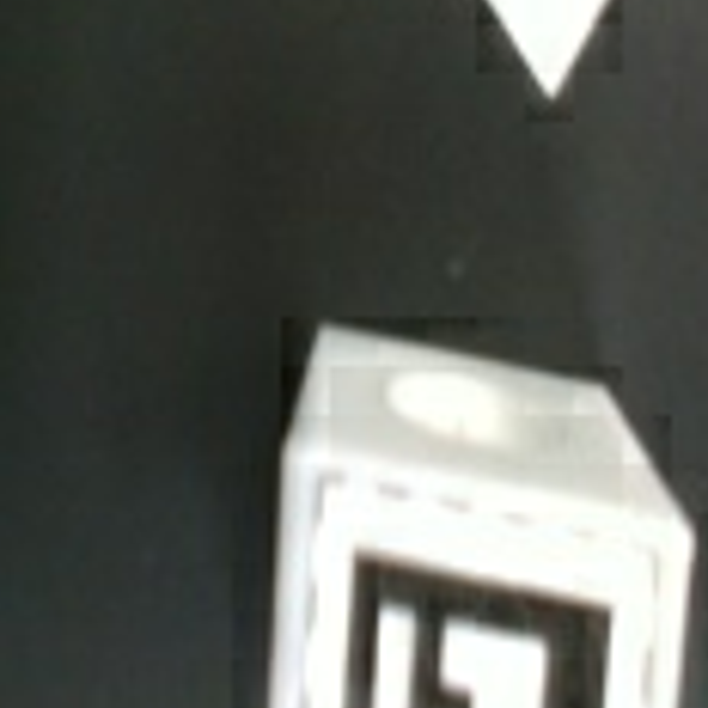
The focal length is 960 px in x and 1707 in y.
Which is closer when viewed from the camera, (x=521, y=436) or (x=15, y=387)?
(x=521, y=436)

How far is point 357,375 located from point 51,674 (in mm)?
42

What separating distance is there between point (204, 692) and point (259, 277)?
0.087 feet

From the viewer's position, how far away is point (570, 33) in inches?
3.85

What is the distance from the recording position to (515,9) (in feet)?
0.32

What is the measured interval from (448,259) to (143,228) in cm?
3.2

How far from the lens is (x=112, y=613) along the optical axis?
0.350 ft

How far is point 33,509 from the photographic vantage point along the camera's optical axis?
106 mm

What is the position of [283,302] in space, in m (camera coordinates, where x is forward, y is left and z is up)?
(0.102, 0.007, 0.003)

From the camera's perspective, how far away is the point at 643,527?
0.07m

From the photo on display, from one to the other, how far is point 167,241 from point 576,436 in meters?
0.04

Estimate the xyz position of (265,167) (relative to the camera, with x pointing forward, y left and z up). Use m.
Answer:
(0.101, 0.009, 0.011)

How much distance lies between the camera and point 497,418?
86mm

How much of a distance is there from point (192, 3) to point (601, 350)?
0.05 m

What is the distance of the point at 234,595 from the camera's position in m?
0.11

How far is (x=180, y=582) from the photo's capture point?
10.6 centimetres

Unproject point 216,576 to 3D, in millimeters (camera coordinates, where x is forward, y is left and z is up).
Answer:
(106, 15, -14)

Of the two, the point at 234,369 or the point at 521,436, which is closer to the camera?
the point at 521,436

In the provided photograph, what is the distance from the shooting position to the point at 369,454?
2.89 inches

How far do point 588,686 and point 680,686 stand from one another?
36 millimetres
